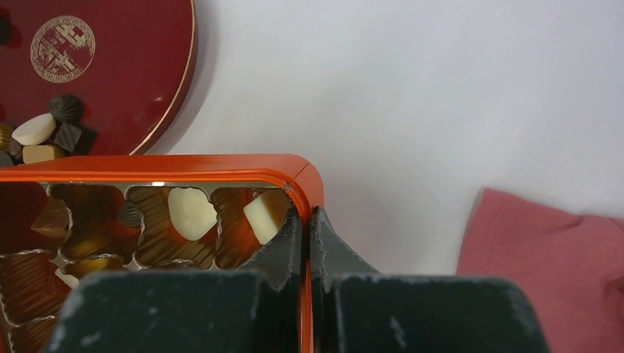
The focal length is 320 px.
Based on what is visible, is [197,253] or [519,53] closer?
[197,253]

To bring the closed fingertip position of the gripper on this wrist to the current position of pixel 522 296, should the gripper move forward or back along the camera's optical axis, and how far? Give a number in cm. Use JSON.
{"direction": "back", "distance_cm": 11.6}

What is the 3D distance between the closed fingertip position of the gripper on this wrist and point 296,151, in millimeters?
148

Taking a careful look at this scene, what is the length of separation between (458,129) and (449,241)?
0.098 meters

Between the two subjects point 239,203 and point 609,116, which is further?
point 609,116

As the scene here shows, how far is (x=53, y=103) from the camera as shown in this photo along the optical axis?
29.6cm

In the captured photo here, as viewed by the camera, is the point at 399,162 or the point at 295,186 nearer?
the point at 295,186

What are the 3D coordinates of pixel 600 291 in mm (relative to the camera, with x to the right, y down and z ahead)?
(232, 91, 253)

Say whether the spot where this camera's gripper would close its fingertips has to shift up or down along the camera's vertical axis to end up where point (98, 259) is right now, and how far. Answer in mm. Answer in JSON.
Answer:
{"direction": "down", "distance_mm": 32}

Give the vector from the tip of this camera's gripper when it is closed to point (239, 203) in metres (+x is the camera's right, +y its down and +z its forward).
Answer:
(-0.036, -0.003, 0.021)

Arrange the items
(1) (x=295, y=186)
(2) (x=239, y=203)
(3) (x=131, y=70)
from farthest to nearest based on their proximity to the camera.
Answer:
(3) (x=131, y=70), (2) (x=239, y=203), (1) (x=295, y=186)

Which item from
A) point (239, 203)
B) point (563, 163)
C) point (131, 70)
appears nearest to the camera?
point (239, 203)

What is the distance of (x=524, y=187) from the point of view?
0.271 meters

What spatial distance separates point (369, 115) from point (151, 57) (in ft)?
0.719

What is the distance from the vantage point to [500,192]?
0.265m

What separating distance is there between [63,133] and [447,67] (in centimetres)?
36.0

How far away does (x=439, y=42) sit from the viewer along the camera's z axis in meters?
0.290

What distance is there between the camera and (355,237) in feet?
0.920

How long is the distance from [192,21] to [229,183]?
0.697 feet

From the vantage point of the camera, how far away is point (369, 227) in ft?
0.918

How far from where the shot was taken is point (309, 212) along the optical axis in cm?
12.9

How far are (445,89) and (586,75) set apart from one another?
121 millimetres

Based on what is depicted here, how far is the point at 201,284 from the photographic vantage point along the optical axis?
0.033 meters

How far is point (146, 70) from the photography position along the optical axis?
30.8 cm

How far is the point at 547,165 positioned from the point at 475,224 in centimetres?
8.1

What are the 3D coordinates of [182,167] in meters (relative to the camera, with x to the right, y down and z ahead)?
(-0.058, -0.005, 0.146)

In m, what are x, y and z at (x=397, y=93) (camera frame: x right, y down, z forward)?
(0.079, -0.076, 0.289)
